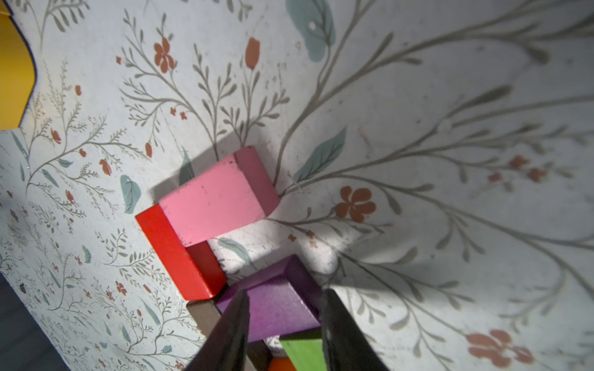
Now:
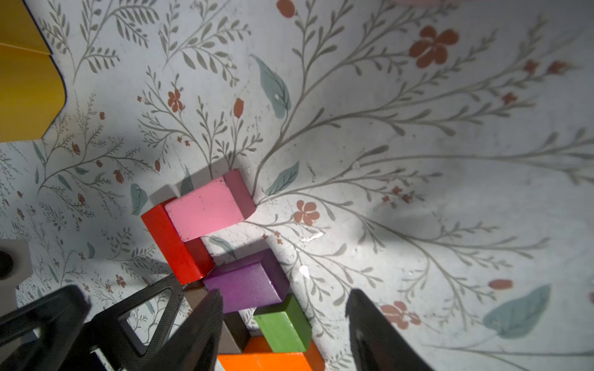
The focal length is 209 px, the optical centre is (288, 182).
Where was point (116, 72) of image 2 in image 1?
[87, 27]
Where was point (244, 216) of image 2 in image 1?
[265, 211]
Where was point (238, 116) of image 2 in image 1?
[251, 66]
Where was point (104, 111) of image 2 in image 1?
[79, 84]
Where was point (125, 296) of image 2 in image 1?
[127, 304]
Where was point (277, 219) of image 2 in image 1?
[310, 215]
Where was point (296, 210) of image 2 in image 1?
[339, 200]
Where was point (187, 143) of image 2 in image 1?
[184, 115]
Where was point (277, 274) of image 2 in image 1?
[308, 287]
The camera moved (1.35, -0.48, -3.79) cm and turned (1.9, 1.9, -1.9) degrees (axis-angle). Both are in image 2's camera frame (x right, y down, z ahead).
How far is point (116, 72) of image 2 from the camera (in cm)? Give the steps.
In image 1: (87, 27)
Lens distortion: small, but non-square pixels can throw off triangulation
Depth by eye ≈ 14.8 cm
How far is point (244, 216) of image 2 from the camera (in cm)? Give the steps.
In image 1: (265, 211)
Lens distortion: small
With the camera's turn undone = (265, 211) rotated by (-1.9, -1.9, 1.9) degrees = (257, 217)
Disparity in x = 257 − 244 = 13 px
Pixels from centre = 257 − 288 = -31 px
Depth = (focal length × move right − pixels from centre × move ahead) ÷ disparity = (209 × 1.35 − (-31) × (-3.79)) ÷ 13 = (282.15 − 117.49) ÷ 13 = 164.66 ÷ 13 = 12.7 cm
